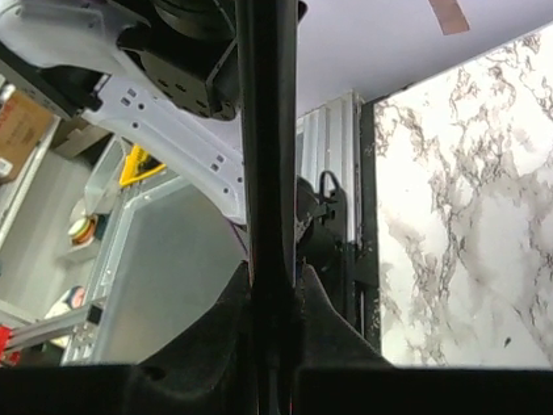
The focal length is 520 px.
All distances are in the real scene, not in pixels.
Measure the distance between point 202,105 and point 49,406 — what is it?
0.828 ft

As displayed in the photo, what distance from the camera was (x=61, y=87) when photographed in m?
0.442

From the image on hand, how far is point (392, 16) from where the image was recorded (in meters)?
0.697

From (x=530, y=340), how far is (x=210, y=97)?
367 mm

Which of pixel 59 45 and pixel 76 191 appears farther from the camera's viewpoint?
pixel 76 191

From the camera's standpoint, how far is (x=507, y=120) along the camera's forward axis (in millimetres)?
597

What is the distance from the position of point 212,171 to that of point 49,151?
98.86 inches

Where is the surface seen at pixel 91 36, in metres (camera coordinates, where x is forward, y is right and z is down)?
(0.321, -0.114, -0.105)

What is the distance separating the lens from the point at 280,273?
10.6 cm

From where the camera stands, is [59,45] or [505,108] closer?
[59,45]

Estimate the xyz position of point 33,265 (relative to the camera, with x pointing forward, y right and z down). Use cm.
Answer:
(247.7, -114.4, 27.5)

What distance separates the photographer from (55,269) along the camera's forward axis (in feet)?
8.405

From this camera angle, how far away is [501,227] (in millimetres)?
528

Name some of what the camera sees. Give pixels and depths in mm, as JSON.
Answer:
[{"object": "dark shaft", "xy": [268, 151], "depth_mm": 90}]

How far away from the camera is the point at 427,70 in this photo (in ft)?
2.494

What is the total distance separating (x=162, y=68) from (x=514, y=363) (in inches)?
15.30

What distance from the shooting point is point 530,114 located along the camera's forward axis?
580mm

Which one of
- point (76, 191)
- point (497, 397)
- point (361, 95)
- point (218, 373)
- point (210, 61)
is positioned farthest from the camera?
point (76, 191)
